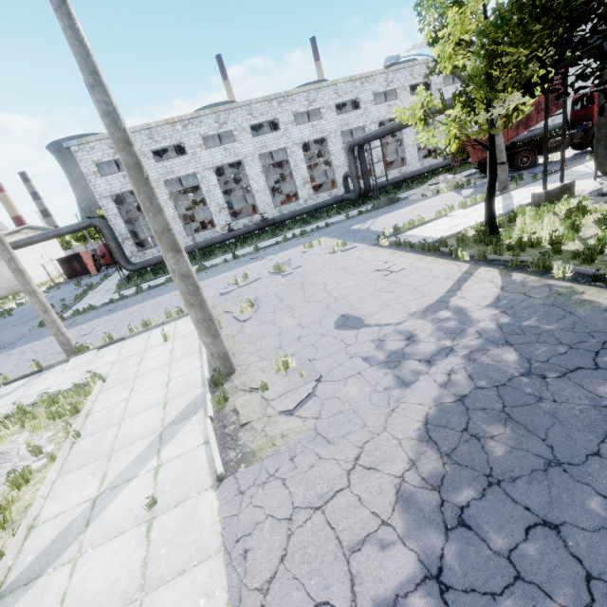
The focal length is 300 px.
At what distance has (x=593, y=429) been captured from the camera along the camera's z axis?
3.82 meters

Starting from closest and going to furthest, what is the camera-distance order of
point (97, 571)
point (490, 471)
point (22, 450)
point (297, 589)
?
point (297, 589) < point (490, 471) < point (97, 571) < point (22, 450)

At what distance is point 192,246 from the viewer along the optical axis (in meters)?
25.2

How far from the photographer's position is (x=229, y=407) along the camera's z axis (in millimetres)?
6273

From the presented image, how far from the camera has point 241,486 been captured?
4.49 meters

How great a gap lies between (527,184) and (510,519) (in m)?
19.5

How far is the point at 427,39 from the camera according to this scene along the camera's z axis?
8727mm

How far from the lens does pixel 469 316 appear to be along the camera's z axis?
22.5 ft

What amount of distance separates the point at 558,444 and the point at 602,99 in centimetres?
1228

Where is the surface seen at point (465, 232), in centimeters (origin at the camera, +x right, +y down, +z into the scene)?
(614, -268, 1153)

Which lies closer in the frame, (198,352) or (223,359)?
(223,359)

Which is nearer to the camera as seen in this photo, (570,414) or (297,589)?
(297,589)

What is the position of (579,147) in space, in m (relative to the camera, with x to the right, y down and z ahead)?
(19.73, -11.17, 21.73)

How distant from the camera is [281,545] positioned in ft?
11.8

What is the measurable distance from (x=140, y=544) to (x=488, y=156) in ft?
43.0

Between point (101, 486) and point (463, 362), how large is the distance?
22.2 feet

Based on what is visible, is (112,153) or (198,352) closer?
(198,352)

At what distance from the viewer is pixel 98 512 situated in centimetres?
478

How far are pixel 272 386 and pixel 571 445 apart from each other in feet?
15.8

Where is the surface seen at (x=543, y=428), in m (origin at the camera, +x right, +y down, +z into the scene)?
(3.17, 1.65, 4.01)

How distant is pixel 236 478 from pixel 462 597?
3.10 meters

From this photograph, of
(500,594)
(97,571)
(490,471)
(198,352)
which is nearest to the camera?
(500,594)

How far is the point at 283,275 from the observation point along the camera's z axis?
13.9 m
